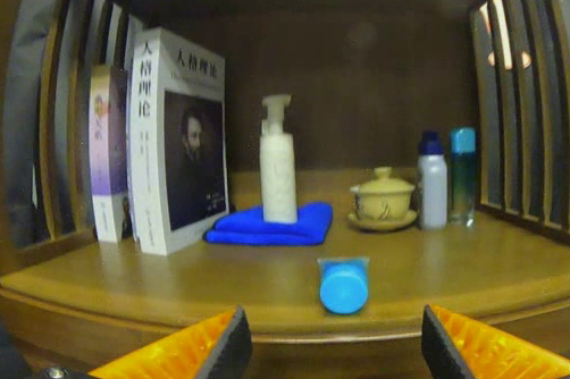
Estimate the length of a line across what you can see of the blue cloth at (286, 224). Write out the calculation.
Actual span ≈ 15.2 cm
Edge pixels: (216, 224), (330, 224)
Span in the image = 330 - 216 = 114 px
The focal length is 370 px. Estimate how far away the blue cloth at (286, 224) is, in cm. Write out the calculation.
Distance from the camera = focal length · actual span / span in the image = 370 · 15.2 / 114 = 49.3 cm
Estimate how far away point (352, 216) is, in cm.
51.0
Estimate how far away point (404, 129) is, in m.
0.626
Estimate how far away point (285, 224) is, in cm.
45.8
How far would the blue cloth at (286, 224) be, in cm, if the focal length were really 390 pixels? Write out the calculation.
Distance from the camera = focal length · actual span / span in the image = 390 · 15.2 / 114 = 52.0 cm
